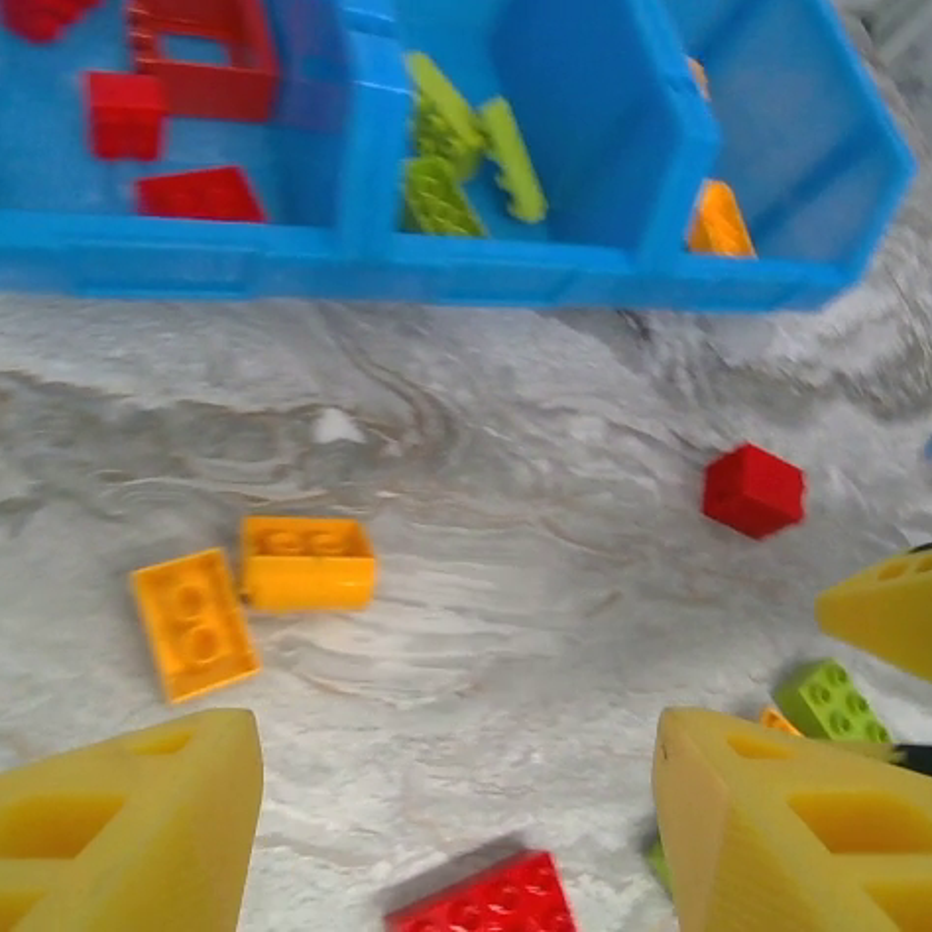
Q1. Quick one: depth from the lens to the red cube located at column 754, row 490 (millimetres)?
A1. 382

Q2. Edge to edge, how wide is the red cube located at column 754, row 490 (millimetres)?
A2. 51

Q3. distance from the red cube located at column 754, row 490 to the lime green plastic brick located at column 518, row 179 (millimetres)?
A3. 201

